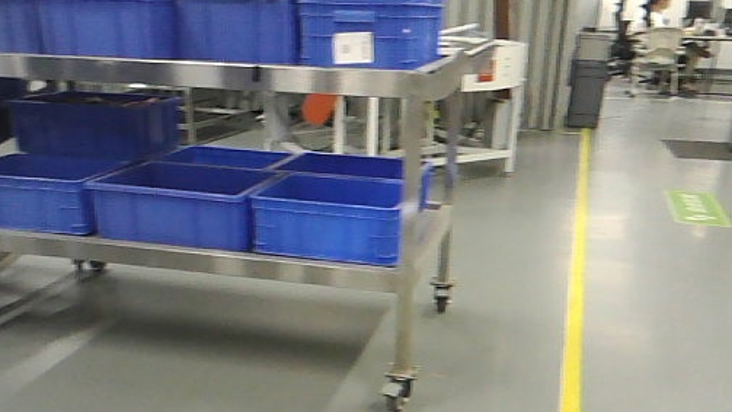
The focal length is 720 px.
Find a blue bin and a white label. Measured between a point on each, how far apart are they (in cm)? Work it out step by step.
Blue bin: pixel (154, 203), depth ≈ 203.4 cm
White label: pixel (351, 45), depth ≈ 187.4 cm
Gap in the image plane ≈ 67.7 cm
Depth gap = 203.4 − 187.4 = 16.0 cm
Distance = √(gap in the image plane² + depth gap²) = √(67.7² + 16.0²) = 69.6 cm
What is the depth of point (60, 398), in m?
2.019
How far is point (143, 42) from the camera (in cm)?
187.4
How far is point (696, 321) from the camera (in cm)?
265.8
